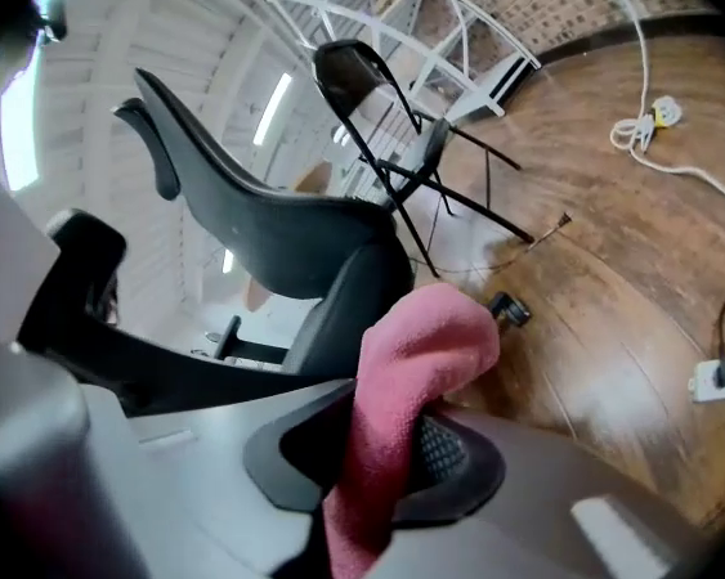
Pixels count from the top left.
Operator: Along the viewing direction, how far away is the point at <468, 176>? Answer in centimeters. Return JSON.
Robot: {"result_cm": 98.1}
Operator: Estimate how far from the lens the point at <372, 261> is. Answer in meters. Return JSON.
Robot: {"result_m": 0.201}
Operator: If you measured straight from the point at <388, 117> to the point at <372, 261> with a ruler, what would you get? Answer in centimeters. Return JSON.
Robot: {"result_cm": 481.0}
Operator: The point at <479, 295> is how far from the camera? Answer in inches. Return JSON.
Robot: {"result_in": 22.2}
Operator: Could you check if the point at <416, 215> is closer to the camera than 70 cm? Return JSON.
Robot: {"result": false}
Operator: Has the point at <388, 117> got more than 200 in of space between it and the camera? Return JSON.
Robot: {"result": false}
